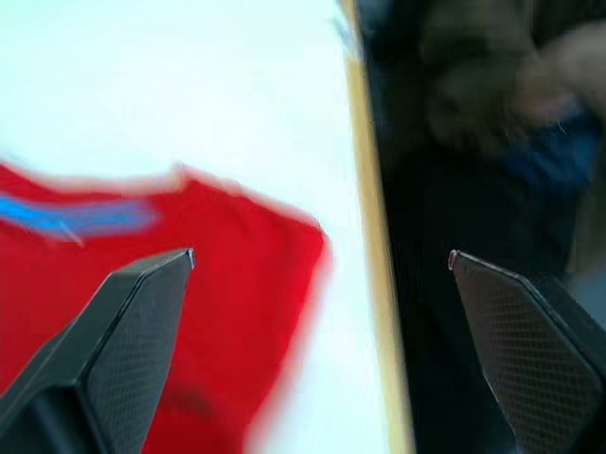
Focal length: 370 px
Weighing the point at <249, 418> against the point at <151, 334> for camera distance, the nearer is the point at <151, 334>.
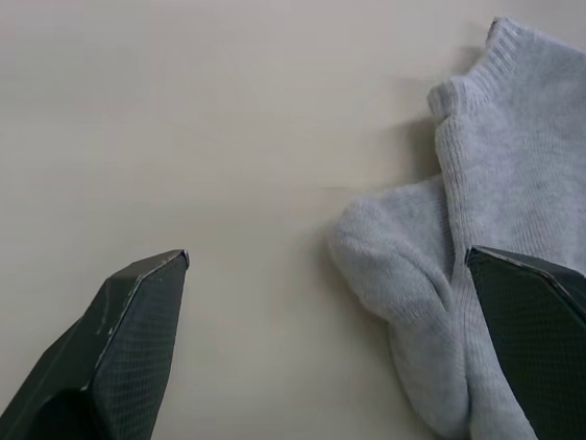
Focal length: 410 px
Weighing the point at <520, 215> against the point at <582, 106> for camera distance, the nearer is the point at <520, 215>.
